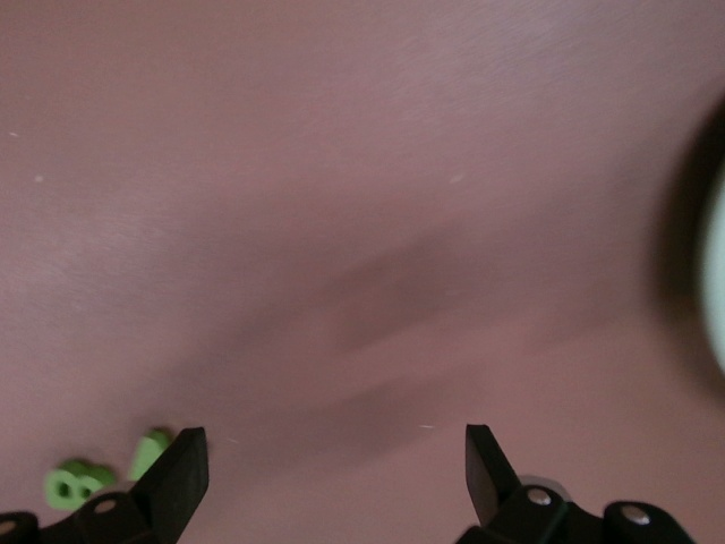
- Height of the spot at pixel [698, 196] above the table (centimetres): 0.0
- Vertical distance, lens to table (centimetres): 19.8
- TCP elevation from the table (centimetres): 5.5
